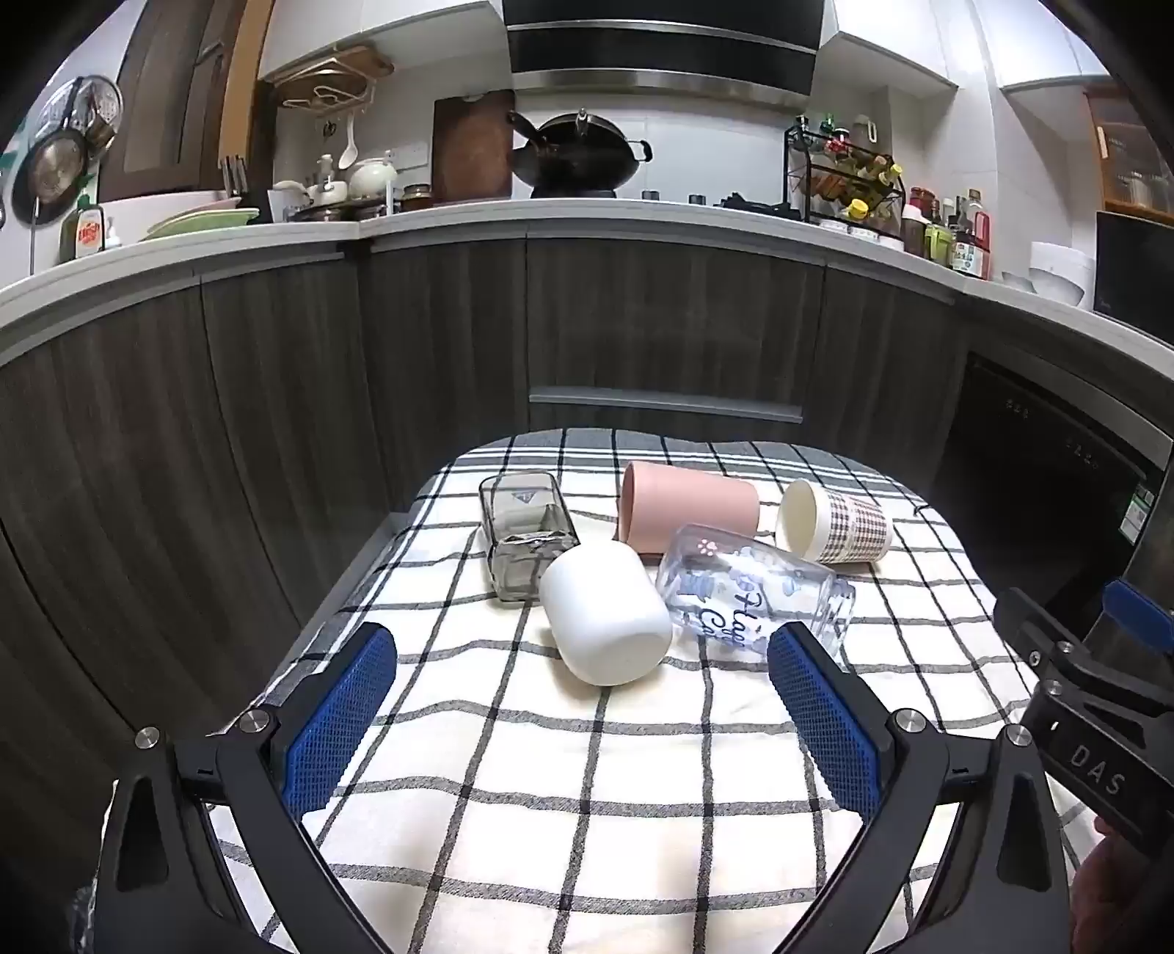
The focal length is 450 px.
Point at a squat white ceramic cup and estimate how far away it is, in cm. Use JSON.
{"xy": [601, 601], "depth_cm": 23.6}
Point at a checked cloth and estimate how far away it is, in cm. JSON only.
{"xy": [511, 806], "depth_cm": 18.2}
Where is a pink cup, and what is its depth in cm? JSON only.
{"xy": [662, 498], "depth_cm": 33.4}
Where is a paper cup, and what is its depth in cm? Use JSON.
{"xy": [821, 525], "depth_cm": 31.8}
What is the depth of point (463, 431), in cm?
99.8
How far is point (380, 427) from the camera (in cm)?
100.9
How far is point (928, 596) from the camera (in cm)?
31.2
